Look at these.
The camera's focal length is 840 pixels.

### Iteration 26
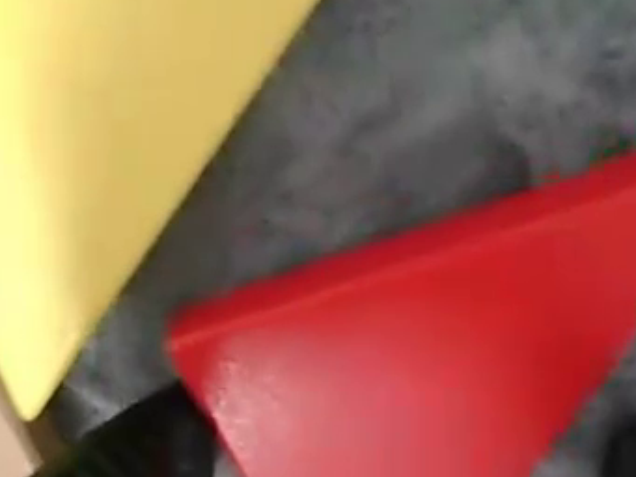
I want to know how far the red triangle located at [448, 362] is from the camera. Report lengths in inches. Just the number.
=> 4.2
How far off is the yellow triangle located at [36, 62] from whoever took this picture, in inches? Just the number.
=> 3.4

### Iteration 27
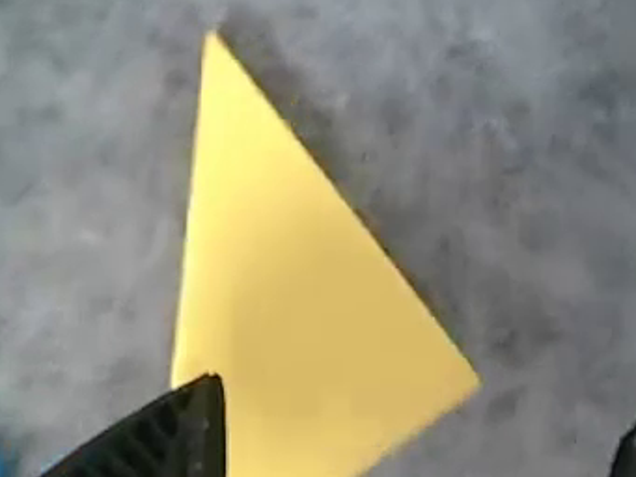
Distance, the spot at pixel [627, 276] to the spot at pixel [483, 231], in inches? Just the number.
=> 1.1
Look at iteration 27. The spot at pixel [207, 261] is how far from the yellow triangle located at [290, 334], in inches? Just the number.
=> 0.7

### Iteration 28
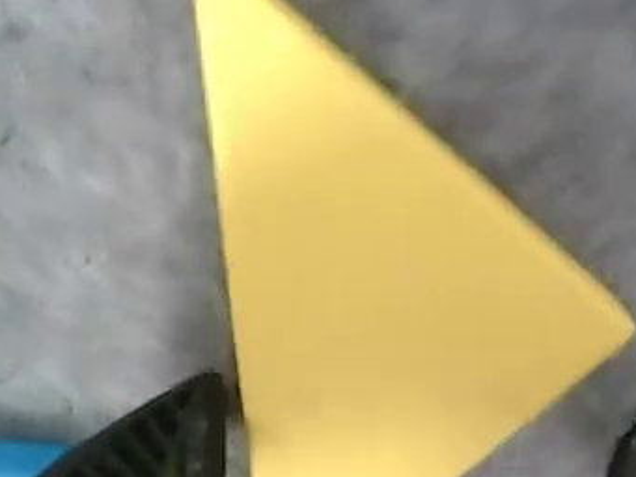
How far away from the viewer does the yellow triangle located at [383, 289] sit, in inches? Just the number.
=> 4.2
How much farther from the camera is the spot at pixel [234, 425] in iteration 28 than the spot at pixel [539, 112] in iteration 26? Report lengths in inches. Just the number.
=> 1.0

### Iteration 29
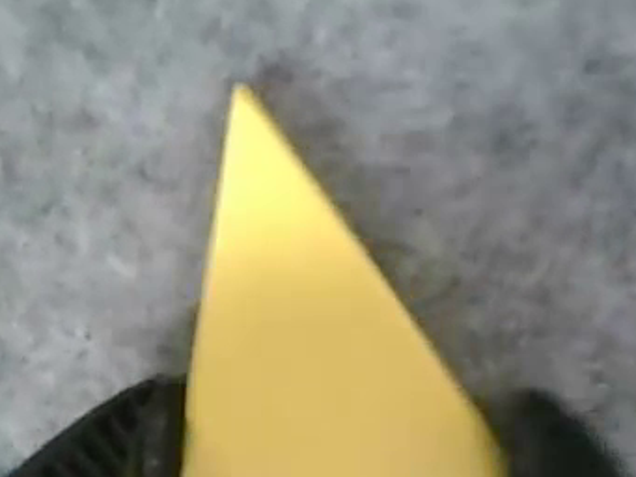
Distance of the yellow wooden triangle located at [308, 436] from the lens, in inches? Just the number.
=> 4.3

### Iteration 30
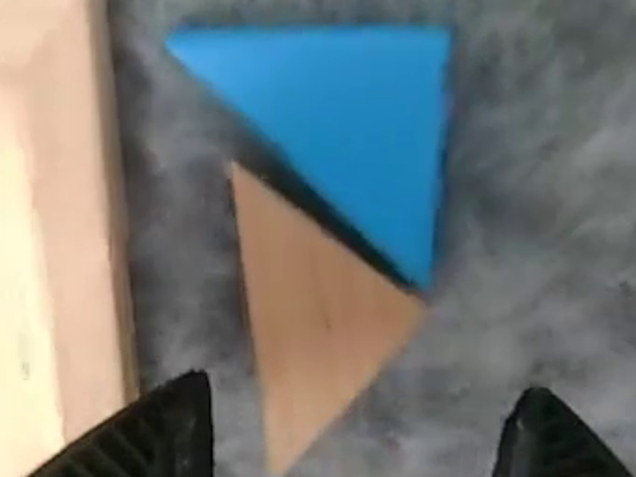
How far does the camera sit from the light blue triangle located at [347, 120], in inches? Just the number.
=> 4.2

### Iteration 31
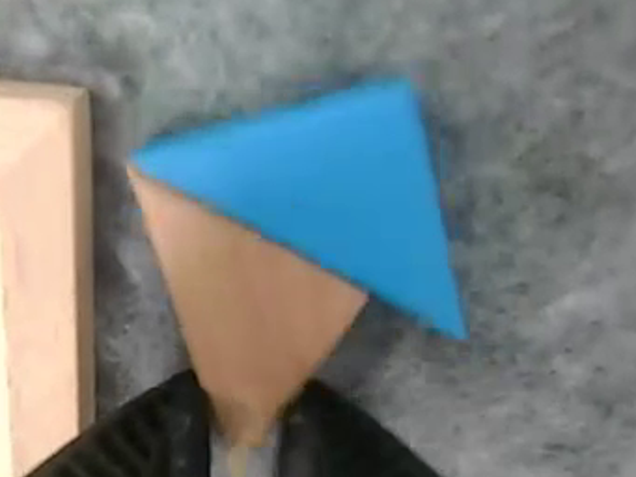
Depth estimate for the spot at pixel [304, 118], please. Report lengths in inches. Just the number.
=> 3.9
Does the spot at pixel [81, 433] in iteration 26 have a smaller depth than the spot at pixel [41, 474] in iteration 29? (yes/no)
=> No
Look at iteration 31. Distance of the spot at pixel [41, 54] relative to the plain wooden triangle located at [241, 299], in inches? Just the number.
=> 1.5
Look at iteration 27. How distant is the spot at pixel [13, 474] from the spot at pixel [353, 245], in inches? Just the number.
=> 2.7
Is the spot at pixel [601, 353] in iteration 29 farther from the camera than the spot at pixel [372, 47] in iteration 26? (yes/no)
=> Yes
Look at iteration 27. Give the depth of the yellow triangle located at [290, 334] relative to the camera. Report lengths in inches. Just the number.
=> 5.3
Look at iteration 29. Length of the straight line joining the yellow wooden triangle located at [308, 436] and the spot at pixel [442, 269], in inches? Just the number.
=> 1.1
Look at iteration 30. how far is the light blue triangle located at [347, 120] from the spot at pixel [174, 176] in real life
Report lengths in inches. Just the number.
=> 1.0
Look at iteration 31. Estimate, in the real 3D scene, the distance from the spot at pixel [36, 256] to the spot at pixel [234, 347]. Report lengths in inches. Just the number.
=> 1.1
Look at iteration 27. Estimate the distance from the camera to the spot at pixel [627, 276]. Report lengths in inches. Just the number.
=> 5.9
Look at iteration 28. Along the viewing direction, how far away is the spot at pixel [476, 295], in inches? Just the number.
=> 4.2
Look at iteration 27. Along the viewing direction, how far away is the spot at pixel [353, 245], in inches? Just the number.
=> 5.3
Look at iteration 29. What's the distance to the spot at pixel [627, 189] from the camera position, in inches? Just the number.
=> 4.2
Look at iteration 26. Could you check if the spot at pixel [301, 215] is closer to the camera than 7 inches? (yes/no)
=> Yes
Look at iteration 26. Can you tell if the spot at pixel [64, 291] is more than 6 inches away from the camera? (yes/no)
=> No
